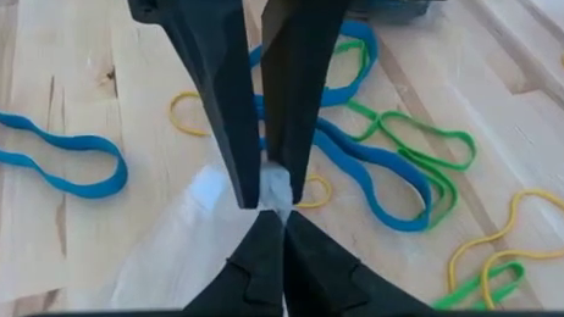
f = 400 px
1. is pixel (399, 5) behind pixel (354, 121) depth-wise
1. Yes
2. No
1
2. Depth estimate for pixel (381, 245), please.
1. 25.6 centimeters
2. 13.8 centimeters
1
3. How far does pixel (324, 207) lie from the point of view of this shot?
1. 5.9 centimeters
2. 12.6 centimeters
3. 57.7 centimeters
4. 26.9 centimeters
4
